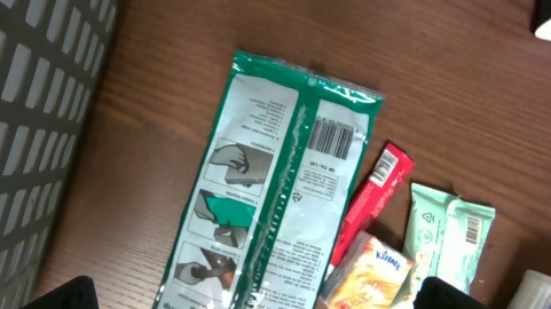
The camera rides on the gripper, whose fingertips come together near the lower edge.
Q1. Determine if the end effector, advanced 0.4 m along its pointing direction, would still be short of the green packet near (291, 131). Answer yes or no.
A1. No.

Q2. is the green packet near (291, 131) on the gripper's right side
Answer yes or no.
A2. Yes.

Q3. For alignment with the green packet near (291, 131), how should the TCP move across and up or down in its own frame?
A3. 0.032 m to the right, then 0.044 m down.

